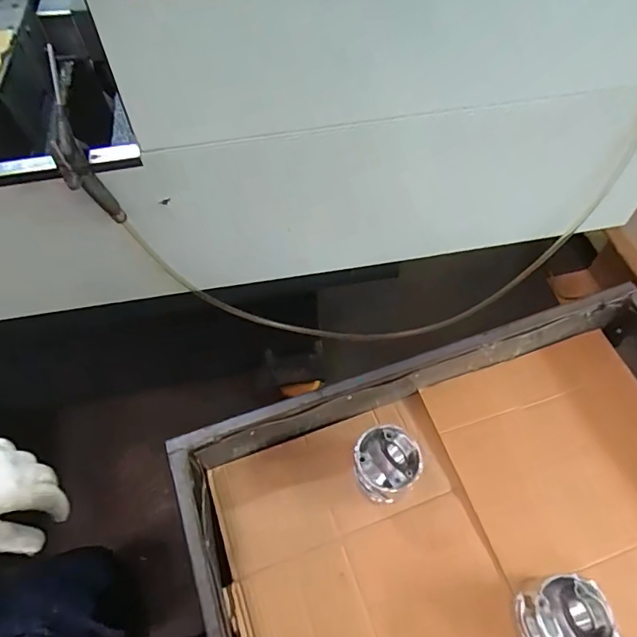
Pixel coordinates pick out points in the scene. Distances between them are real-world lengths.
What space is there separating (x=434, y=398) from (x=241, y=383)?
83.3cm

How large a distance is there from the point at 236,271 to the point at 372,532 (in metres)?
0.448

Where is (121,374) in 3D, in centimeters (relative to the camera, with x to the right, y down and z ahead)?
(-55.7, 15.8, 140.0)

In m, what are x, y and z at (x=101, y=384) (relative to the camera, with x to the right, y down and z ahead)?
(-0.622, 0.188, 1.420)

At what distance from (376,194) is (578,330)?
0.429 m

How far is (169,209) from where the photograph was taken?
686 millimetres

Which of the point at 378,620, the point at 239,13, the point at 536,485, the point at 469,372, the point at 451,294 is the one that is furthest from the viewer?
the point at 451,294

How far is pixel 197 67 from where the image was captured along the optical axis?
736 millimetres

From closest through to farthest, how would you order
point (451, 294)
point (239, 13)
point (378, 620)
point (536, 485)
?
point (239, 13), point (378, 620), point (536, 485), point (451, 294)

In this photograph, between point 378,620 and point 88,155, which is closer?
point 88,155

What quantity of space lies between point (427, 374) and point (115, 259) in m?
0.501

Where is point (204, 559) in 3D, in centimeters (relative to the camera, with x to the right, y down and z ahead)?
(-13.9, 29.6, 60.6)

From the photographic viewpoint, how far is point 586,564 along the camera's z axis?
67.0 centimetres

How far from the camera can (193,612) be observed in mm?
974

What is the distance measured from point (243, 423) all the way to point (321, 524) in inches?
7.36

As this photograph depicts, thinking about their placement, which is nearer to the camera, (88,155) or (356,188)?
(88,155)

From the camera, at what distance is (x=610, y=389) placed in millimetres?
784

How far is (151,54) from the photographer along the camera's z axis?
0.746m

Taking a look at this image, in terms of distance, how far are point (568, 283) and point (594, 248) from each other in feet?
0.510

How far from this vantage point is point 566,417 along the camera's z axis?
0.774 meters

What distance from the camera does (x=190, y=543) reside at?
61.2 cm

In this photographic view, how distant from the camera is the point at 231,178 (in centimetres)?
64.7

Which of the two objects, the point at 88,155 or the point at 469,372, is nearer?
the point at 88,155
